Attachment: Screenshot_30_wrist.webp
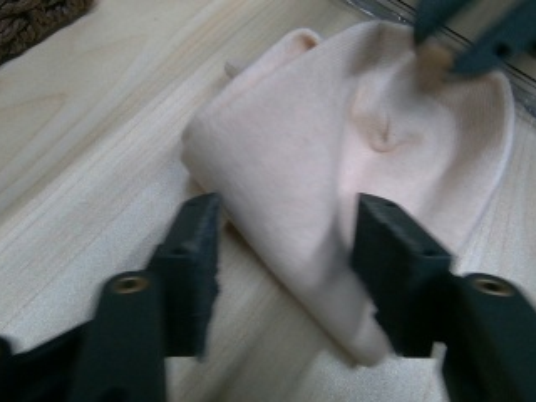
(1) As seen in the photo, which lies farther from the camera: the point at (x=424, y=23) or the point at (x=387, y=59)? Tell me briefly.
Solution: The point at (x=387, y=59), I'd say.
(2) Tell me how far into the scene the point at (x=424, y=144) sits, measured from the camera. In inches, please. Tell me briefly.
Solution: Estimated at 4.6 in.
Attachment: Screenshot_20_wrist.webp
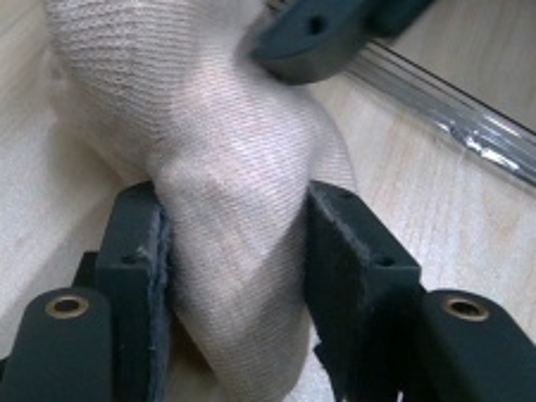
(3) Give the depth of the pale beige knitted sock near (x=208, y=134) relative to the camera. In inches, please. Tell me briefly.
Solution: Approximately 3.1 in.
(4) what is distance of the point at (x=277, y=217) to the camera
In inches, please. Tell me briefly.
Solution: About 3.2 in from the camera.
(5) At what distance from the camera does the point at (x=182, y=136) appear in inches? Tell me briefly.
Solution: Estimated at 3.1 in.
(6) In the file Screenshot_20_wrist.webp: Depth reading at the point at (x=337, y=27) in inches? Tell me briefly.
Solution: 3.3 in from the camera.
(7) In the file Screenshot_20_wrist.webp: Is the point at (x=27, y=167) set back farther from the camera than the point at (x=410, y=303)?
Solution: yes
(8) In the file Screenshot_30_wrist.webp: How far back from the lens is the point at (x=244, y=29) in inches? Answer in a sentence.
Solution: It's about 6.2 in away.
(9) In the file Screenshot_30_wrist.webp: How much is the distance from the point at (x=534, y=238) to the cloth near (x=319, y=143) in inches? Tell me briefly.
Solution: 3.7 in
